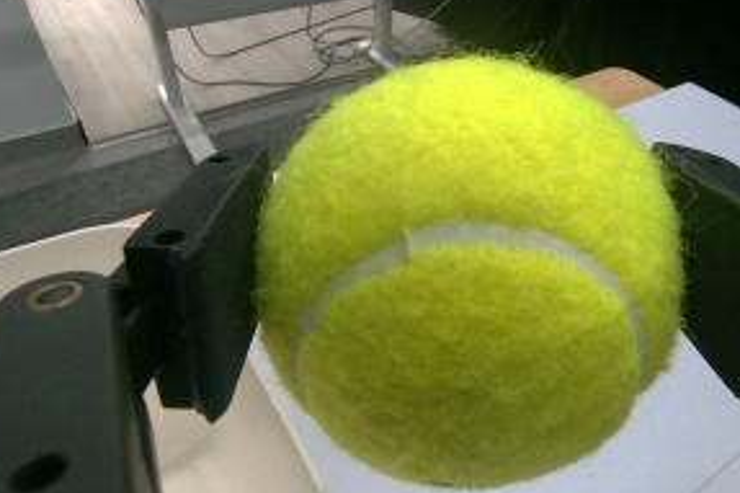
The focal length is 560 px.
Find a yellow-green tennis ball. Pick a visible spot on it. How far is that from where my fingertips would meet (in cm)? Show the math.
Where the fingertips would meet: at (447, 205), depth ≈ 10.8 cm
Yellow-green tennis ball: at (470, 251), depth ≈ 7.2 cm
Forward = object depth - fingertip depth = 7.2 - 10.8 = -3.6 cm
Right of the fingertips ≈ 0.2 cm
Down from the fingertips ≈ 0.7 cm
Total distance = sqrt(forward^2 + right^2 + down^2) = sqrt((-3.6)^2 + 0.2^2 + 0.7^2) = 3.7 cm
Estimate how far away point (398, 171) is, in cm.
7.6
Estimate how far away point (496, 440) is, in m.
0.079
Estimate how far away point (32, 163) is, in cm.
155.0
